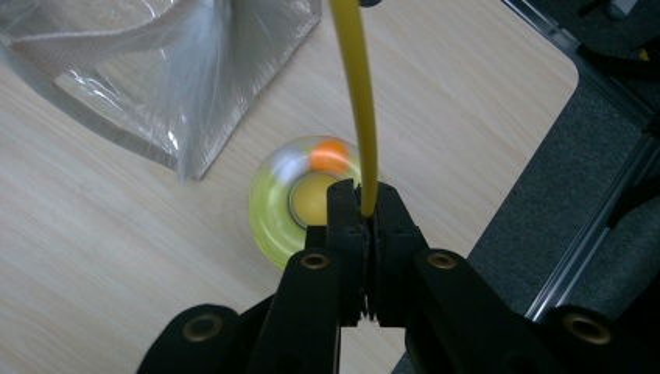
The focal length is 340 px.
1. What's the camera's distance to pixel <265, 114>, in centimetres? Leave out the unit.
32.4
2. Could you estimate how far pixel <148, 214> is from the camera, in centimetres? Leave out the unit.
30.7
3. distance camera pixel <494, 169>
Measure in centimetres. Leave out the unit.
35.1
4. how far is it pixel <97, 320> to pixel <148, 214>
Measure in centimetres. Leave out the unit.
10.3
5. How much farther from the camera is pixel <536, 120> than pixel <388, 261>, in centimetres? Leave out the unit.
28.0
